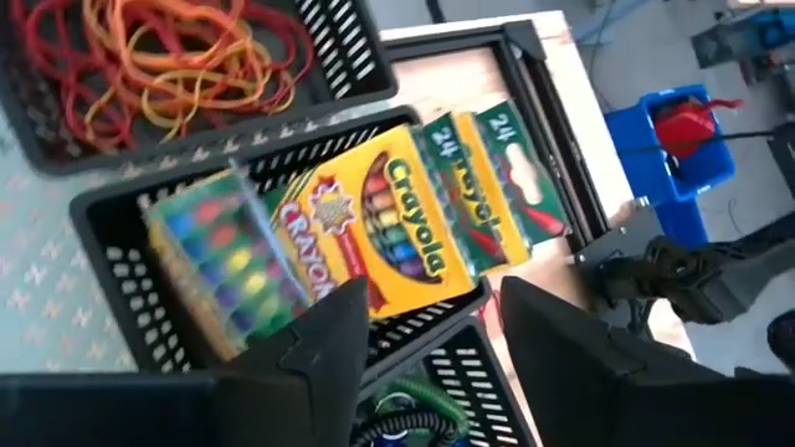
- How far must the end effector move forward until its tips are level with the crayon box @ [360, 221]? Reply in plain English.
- Projected onto the approach axis, the distance from the fingertips to the crayon box @ [360, 221] comes to 6.5 centimeters.
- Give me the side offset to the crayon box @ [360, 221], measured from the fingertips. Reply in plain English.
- The left-right offset of the crayon box @ [360, 221] with respect to the end effector is 2.7 centimeters to the left.
